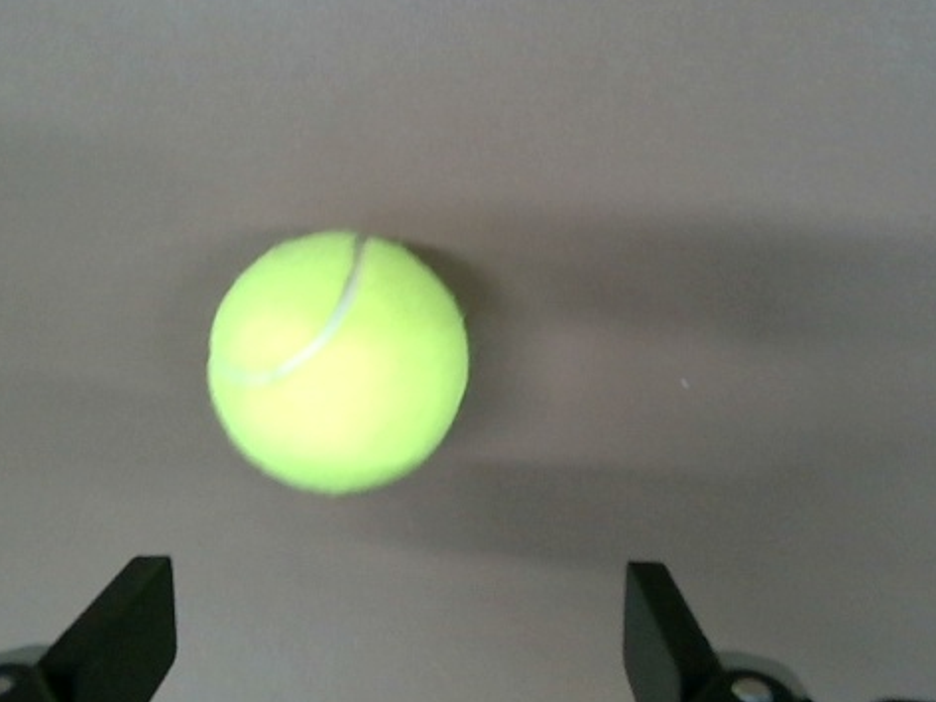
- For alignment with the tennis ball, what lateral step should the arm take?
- left 0.012 metres
